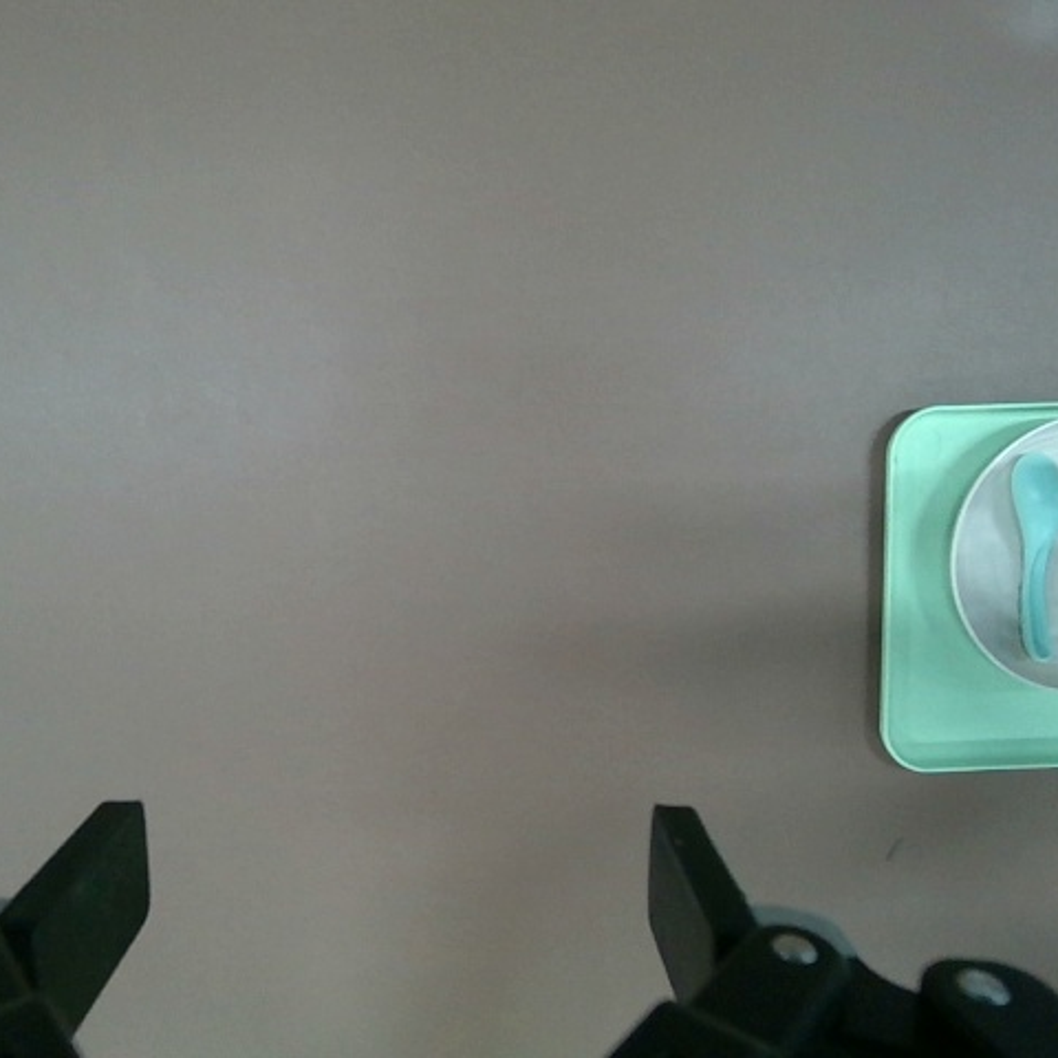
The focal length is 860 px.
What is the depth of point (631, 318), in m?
0.597
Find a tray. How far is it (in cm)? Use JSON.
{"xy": [957, 715], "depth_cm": 62.1}
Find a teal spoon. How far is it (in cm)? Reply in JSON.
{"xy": [1041, 490], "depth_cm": 59.2}
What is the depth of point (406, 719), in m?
0.622
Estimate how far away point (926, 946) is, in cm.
64.3
